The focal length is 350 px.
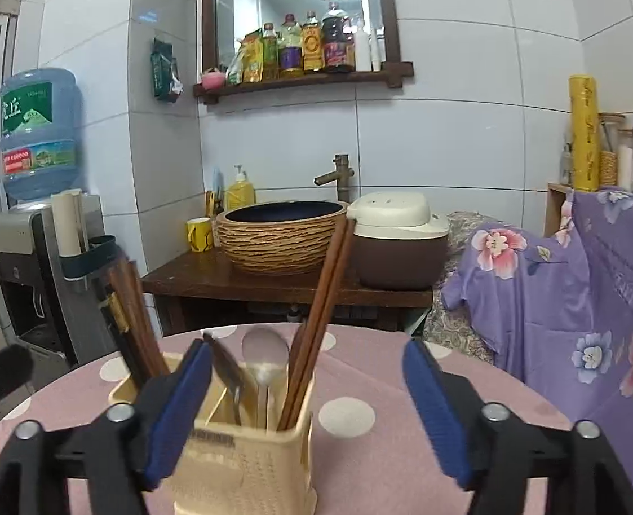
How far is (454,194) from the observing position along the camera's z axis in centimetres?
110.9

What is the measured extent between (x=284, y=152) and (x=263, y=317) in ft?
1.898

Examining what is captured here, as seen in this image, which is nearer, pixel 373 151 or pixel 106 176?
pixel 106 176

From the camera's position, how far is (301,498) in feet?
0.704

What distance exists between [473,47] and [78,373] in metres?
1.389

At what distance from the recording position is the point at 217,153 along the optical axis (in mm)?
1220

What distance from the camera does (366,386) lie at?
44.4cm

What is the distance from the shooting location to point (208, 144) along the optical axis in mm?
1216

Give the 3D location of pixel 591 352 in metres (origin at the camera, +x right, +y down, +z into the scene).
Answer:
(0.676, 0.234, 0.630)

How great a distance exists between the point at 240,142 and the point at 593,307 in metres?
1.237

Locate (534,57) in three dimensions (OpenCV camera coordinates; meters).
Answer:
(0.776, -0.700, 0.889)

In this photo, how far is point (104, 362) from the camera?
49.4cm

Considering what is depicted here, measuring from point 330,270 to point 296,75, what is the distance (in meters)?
0.990

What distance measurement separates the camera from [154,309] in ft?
3.261

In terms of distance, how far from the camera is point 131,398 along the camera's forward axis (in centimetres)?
22.1

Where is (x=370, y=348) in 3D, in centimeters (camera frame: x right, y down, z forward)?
(8.6, 14.4, 53.4)

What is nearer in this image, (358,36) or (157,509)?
(157,509)

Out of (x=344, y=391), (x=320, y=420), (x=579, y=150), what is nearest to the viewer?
(x=320, y=420)

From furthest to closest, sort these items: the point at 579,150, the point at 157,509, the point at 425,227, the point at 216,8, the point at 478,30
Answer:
the point at 216,8, the point at 478,30, the point at 579,150, the point at 425,227, the point at 157,509

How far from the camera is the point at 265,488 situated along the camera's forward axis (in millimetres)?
204

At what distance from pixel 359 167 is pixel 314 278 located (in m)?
0.491

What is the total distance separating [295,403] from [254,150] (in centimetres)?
110.0

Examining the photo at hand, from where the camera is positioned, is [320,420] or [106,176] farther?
[106,176]
